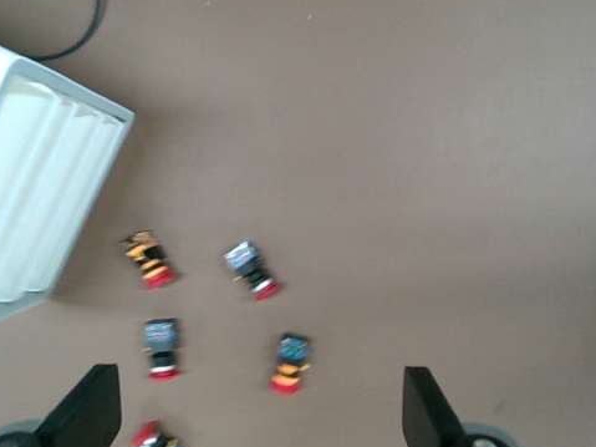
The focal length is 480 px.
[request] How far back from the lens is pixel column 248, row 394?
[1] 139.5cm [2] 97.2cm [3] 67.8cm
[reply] 3
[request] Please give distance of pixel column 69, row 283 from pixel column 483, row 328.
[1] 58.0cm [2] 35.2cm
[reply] 1
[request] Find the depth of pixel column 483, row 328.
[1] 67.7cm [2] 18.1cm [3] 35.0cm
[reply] 1
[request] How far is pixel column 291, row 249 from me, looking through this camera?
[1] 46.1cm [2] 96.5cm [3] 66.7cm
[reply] 3
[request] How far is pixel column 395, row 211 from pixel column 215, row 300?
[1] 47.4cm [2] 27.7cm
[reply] 2
